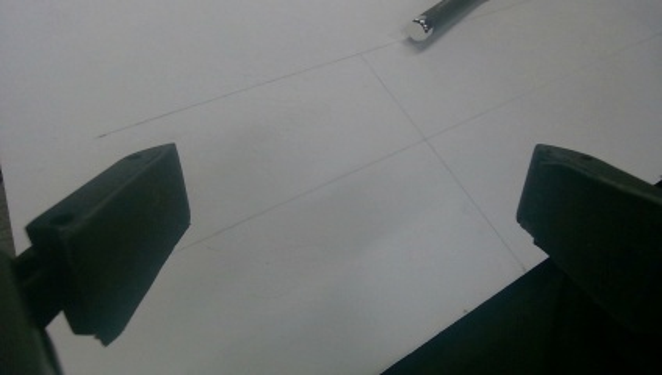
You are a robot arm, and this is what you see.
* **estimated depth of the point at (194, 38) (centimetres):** 26
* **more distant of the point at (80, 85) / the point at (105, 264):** point at (80, 85)
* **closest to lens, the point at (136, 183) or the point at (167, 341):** point at (136, 183)
